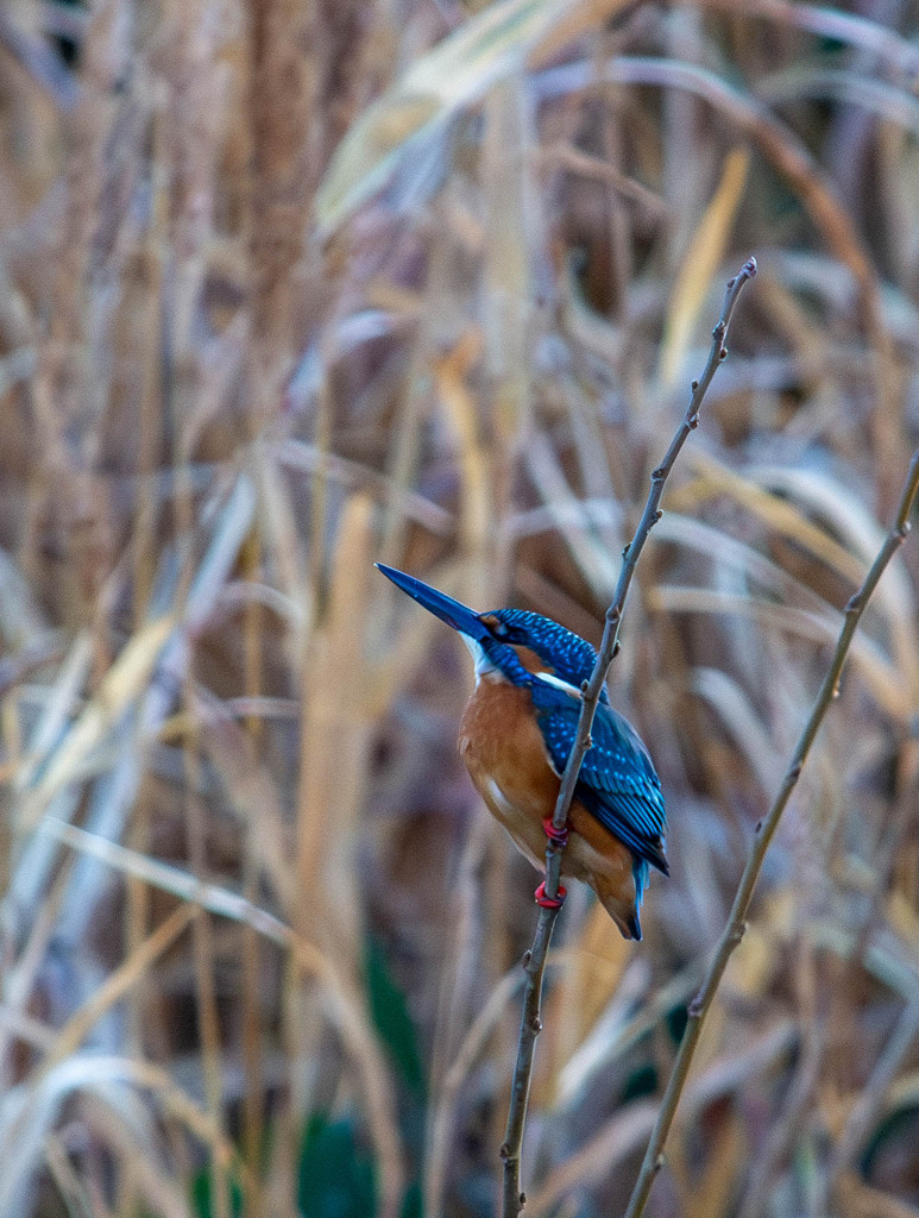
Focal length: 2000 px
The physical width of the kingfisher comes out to 0.05 m.
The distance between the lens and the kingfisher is 0.60 m.
